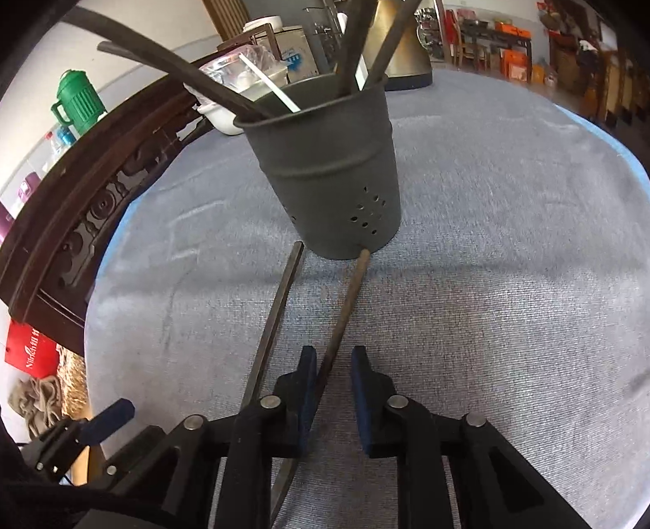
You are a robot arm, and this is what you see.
Distance to the spot at pixel [164, 341] exceeds distance to the spot at pixel [363, 218] by how much (mm)?
37 mm
depth from camera for the spot at pixel [531, 382]
(Unit: mm)
82 mm
Find the real distance, not the image one, between the spot at pixel [397, 109] and the spot at pixel [363, 218]. (Unit: mm)
250 mm
How much is the distance from the spot at pixel [531, 382] to the spot at pixel [128, 394] (mm)?
275 mm
Check whether the spot at pixel [344, 303] lies at a greater depth than the spot at pixel [257, 218]. Reply YES or NO.
NO
Which is further into the scene, the spot at pixel [397, 109] or the spot at pixel [128, 394]?
the spot at pixel [397, 109]
What distance is there between the spot at pixel [344, 303] and the spot at pixel [257, 218] (mm)?
117 mm
